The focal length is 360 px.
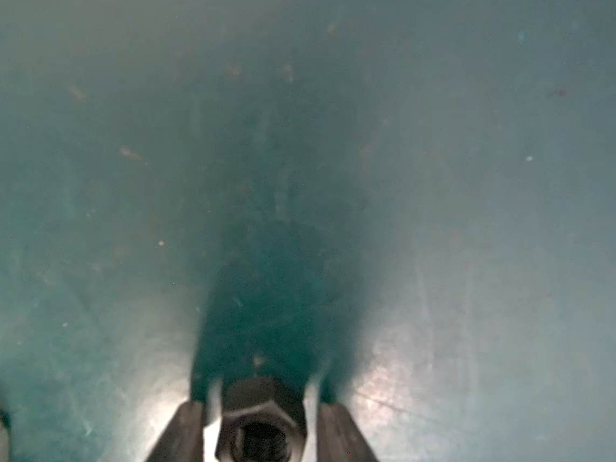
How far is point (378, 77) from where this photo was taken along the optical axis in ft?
0.28

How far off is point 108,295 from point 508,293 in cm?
10.0

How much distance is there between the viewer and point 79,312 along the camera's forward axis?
0.09 metres

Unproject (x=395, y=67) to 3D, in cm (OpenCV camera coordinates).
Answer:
(1.9, -3.4, 8.5)

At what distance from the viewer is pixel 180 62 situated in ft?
0.26

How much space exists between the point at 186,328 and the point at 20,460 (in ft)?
0.20

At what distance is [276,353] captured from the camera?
0.313 ft

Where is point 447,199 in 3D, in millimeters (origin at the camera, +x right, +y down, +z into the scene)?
(32, -7, 93)

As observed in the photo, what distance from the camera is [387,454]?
0.346 feet

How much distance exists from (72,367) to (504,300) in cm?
11.2

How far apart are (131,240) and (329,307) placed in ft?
0.17

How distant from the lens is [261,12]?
7.8 cm

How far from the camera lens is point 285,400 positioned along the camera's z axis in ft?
0.30

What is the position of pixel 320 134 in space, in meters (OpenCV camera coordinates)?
(0.002, -0.021, 0.085)

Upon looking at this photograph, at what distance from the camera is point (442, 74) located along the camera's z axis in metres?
0.09

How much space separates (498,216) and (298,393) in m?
0.06

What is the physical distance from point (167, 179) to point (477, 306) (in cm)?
8.2

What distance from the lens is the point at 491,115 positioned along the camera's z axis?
3.54 inches

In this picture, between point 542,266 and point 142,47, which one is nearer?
point 142,47
